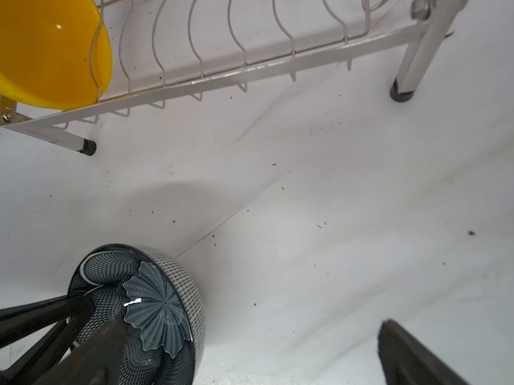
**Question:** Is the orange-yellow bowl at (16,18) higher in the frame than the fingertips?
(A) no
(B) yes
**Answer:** (B)

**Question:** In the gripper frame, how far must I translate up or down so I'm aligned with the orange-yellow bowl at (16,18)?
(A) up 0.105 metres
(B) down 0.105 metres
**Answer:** (A)

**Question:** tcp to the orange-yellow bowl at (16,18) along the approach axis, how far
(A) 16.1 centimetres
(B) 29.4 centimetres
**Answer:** (A)

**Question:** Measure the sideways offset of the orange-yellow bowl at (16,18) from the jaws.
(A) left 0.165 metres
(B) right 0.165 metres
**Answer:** (A)

